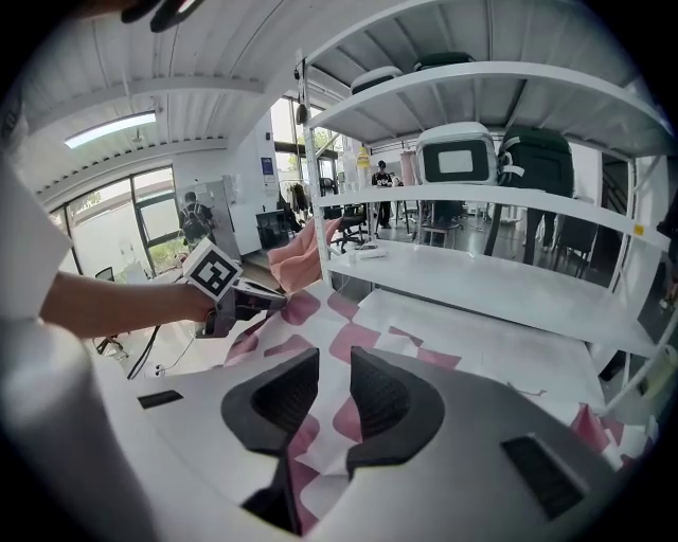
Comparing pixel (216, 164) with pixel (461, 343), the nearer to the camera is pixel (461, 343).
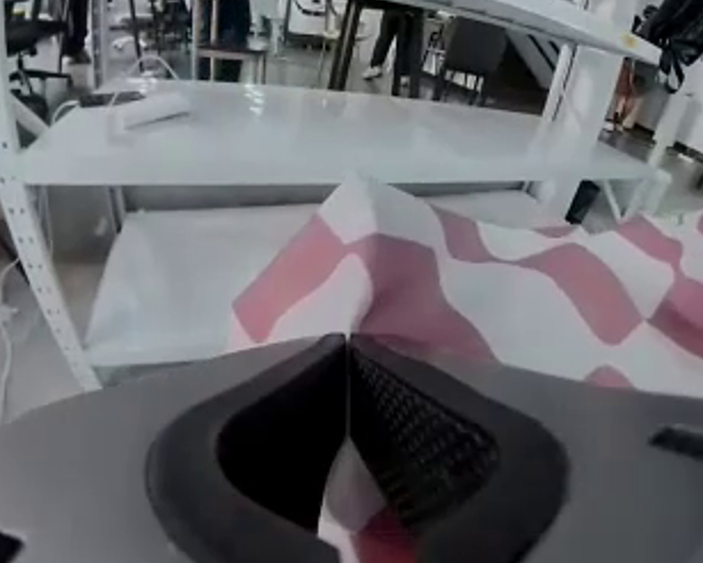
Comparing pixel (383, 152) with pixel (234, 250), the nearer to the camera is pixel (383, 152).
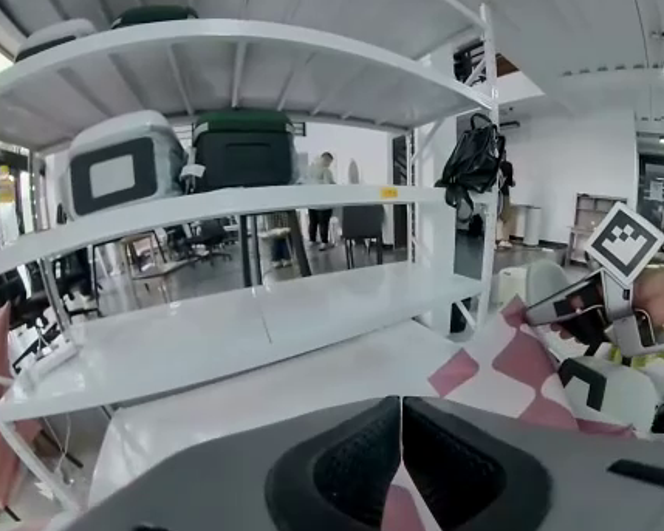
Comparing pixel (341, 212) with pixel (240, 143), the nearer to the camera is pixel (240, 143).
